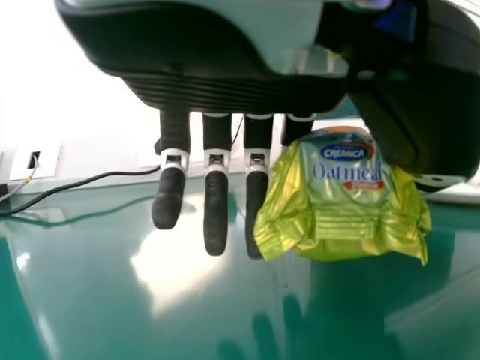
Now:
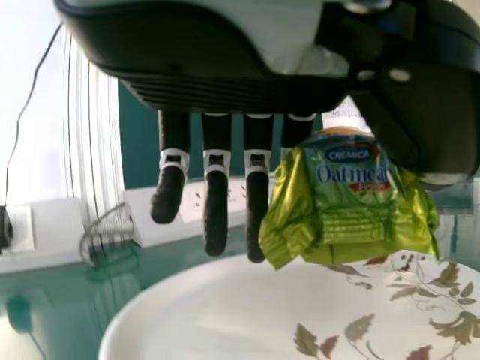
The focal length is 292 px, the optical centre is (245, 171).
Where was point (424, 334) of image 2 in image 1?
out of view
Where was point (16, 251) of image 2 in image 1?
[233, 156]
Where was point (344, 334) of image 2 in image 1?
out of view
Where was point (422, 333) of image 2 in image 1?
out of view
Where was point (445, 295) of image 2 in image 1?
out of view
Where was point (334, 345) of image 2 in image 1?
out of view
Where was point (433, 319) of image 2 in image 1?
out of view
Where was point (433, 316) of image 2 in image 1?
out of view
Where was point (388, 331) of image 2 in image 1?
out of view
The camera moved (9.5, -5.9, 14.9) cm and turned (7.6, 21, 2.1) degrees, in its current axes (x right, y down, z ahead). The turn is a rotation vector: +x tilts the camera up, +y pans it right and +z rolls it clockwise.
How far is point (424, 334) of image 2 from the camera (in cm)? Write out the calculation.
Match in image 1: out of view, so can't triangulate
Estimated depth ≈ 12.6 cm
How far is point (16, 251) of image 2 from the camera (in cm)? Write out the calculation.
Match in image 1: (233, 156)
Lens distortion: too large to triangulate
Estimated depth ≈ 28.1 cm
